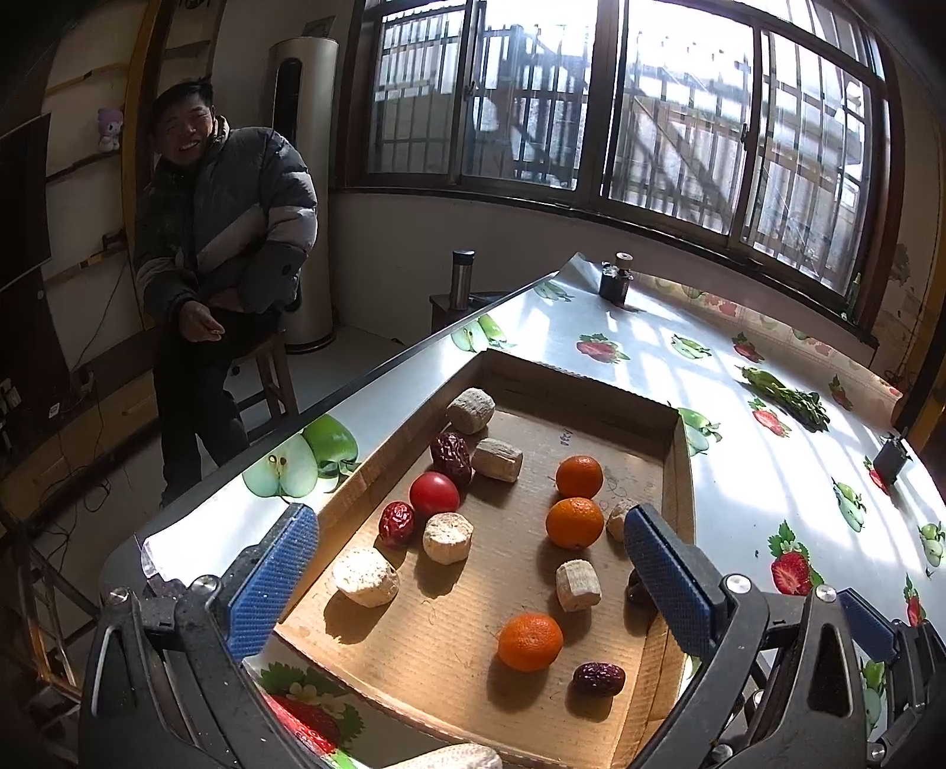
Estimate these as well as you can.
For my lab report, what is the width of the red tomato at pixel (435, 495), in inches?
roughly 1.2 in
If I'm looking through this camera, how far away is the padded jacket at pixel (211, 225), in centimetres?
roughly 63.8 cm
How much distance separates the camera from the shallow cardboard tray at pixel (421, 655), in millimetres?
roughly 151 mm
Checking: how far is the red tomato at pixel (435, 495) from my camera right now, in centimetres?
roughly 21.4 cm
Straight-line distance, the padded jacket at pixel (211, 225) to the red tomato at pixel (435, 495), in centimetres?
roughly 87.9 cm
